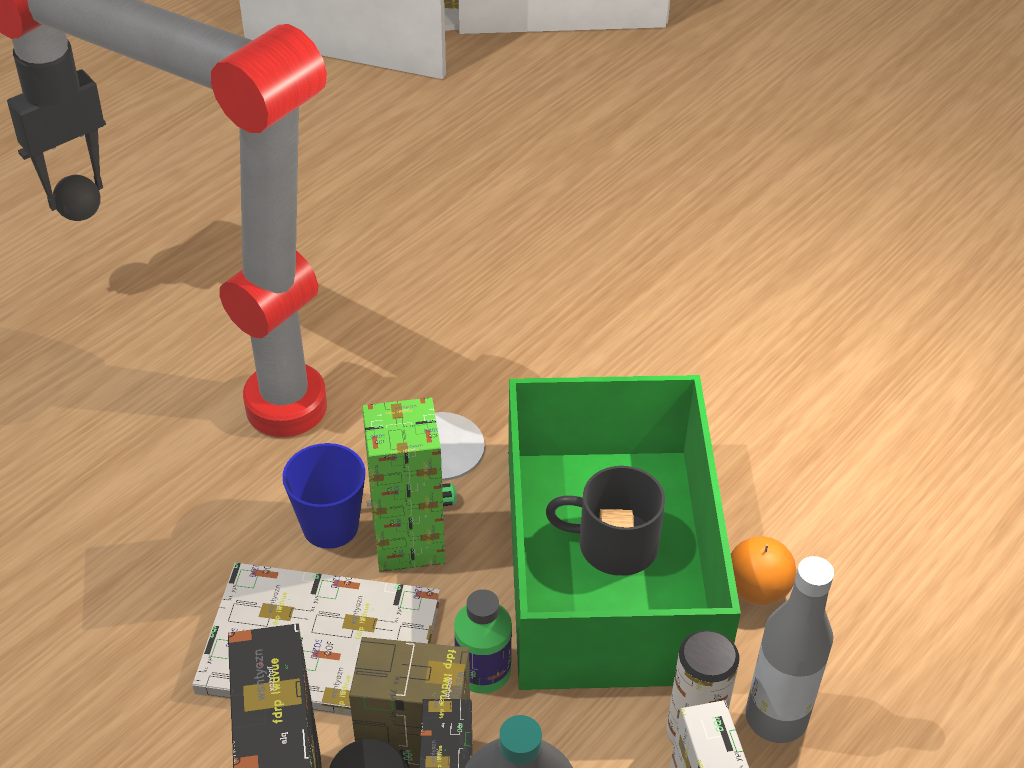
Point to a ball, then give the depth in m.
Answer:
(76,197), 1.652 m

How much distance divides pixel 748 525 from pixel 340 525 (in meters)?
0.429

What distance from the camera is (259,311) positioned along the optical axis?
148.7cm

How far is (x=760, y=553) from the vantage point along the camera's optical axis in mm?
1448

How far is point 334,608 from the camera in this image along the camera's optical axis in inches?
57.27

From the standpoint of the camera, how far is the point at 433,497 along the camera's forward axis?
4.695 ft

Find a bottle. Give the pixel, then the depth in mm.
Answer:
(485, 640), 1350 mm

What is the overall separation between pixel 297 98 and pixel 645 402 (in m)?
0.501

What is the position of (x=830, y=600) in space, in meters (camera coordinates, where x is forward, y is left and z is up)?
(1.487, -0.323, -0.220)

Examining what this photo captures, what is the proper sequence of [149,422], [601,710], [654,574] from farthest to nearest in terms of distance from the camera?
[149,422]
[654,574]
[601,710]

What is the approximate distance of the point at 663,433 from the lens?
1.592 meters

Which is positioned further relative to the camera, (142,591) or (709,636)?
(142,591)

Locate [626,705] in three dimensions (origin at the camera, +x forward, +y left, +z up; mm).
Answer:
(1401, -109, -307)

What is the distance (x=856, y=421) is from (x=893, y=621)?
27.0 cm

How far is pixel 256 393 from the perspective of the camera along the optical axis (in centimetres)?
162.8

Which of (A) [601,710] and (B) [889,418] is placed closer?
(A) [601,710]

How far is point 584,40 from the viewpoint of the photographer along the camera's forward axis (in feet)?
7.131

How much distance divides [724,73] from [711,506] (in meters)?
0.893

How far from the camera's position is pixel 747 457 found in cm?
161.7
